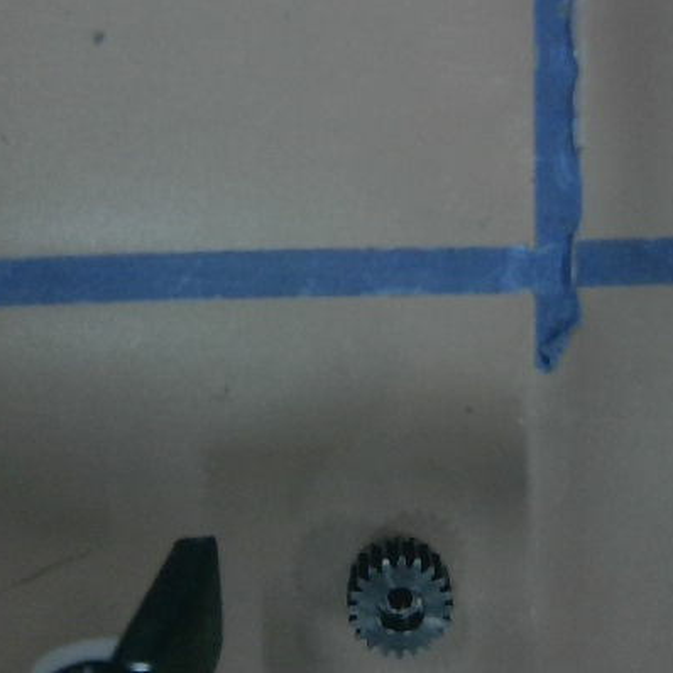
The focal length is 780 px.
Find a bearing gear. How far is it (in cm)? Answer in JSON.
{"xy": [399, 601], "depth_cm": 16.4}
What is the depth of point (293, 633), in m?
0.17
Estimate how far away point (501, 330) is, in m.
0.17
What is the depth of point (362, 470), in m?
0.17
